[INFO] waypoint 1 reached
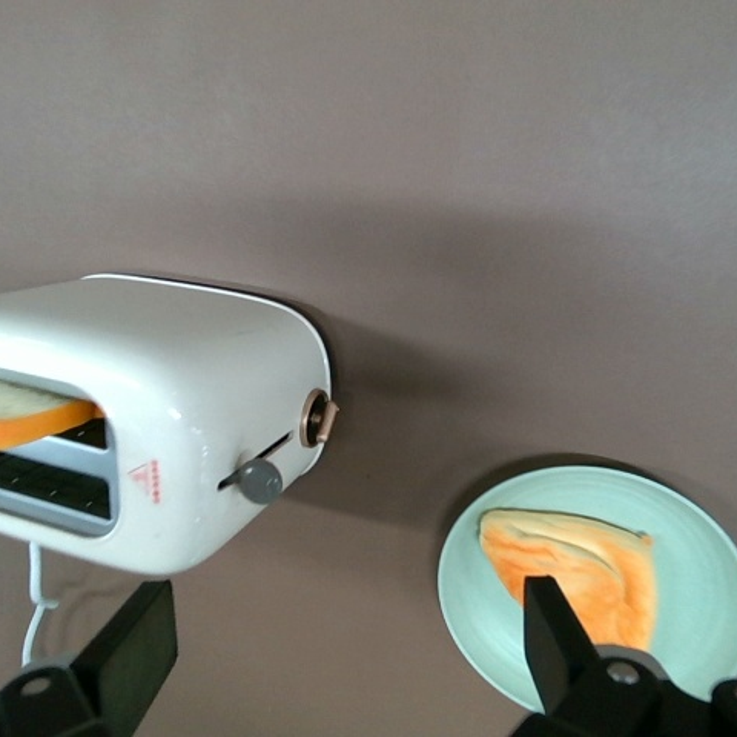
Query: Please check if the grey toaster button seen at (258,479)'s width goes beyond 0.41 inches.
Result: Yes
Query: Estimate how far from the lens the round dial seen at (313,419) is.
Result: The depth is 15.2 inches.
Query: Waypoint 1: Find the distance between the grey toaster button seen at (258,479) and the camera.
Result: Depth: 11.4 inches.
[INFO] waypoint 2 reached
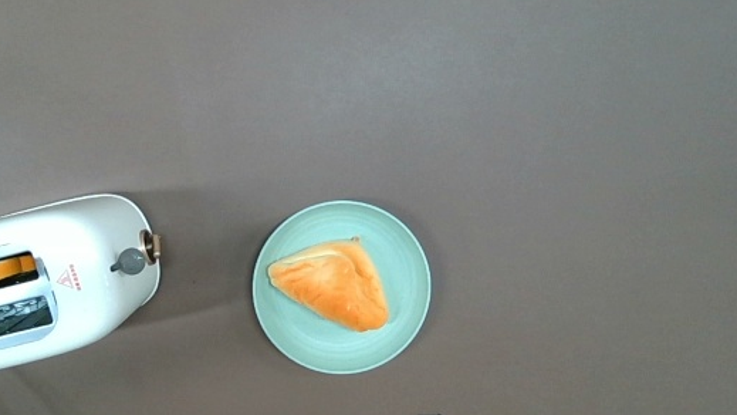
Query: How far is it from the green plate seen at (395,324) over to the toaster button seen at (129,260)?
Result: It's about 12.2 inches.
